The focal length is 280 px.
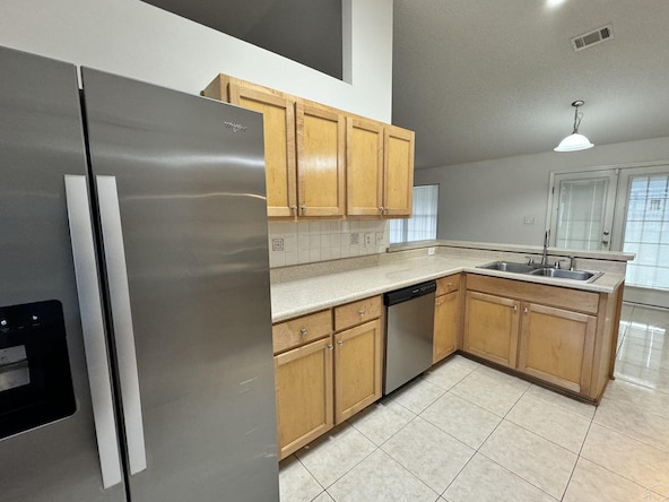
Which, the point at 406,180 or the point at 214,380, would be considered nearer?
the point at 214,380

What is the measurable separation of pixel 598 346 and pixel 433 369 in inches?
47.1

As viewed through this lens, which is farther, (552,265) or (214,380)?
(552,265)

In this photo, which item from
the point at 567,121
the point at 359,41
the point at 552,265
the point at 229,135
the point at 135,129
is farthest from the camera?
the point at 567,121

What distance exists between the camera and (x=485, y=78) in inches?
120

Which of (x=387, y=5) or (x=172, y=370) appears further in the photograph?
(x=387, y=5)

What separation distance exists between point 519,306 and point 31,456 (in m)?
2.74

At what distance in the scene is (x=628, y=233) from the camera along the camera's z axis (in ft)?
13.0

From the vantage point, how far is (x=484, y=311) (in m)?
2.47

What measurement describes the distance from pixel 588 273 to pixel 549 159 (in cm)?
325

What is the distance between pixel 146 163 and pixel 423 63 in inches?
122

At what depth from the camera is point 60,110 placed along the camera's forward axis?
0.71m

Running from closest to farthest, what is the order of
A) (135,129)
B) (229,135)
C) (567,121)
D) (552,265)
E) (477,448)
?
(135,129)
(229,135)
(477,448)
(552,265)
(567,121)

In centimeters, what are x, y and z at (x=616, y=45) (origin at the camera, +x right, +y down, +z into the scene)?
(249, -181, 237)

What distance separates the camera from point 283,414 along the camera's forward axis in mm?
1473

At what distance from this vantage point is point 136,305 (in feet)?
2.76

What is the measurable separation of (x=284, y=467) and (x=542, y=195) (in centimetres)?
550

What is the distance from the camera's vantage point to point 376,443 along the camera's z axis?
5.57ft

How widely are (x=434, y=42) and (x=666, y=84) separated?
2.47 meters

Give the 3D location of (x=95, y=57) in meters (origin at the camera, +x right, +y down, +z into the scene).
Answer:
(-1.10, -0.89, 1.33)

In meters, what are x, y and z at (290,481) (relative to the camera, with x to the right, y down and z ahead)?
(-0.23, 1.22, 1.49)

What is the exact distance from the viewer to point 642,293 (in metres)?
3.99

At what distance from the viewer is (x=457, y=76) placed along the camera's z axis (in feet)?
10.0
